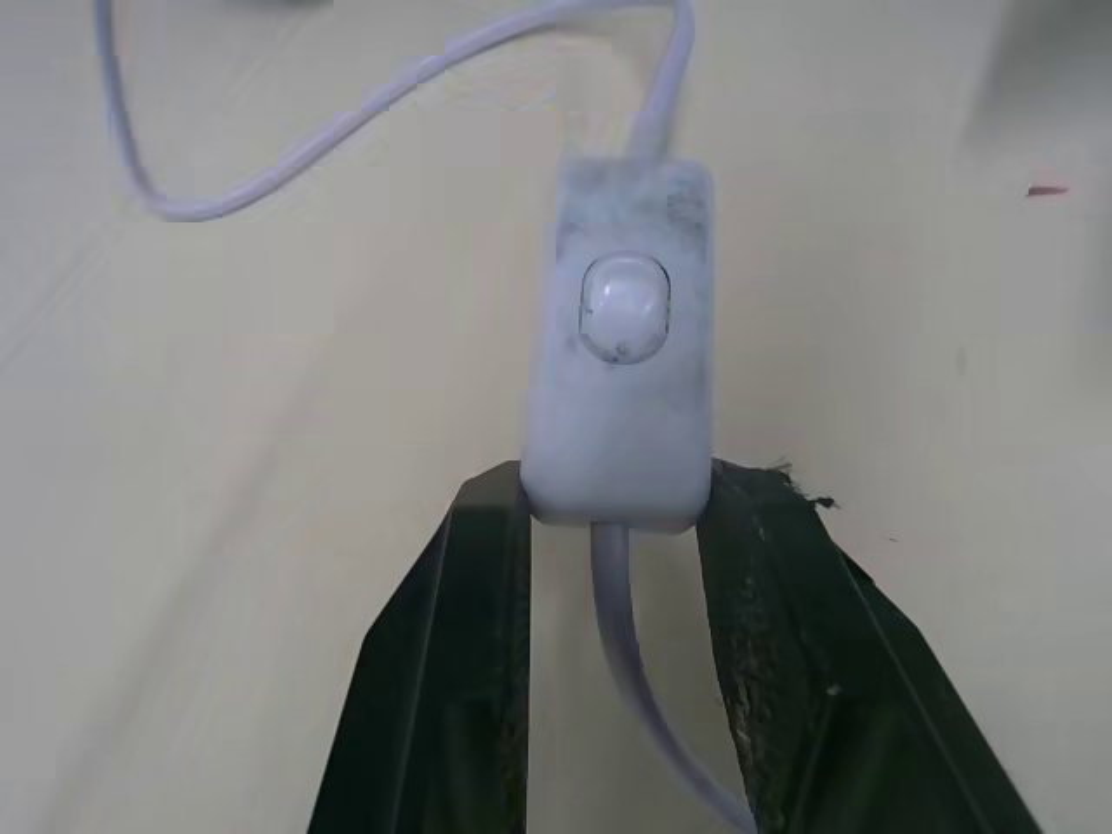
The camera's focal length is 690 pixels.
What is the distance between the camera and the small white oblong switch?
A: 4 cm
B: 2 cm
C: 18 cm
D: 9 cm
D
What would you say the width of the small white oblong switch is in cm? Roughly is fine.
1 cm
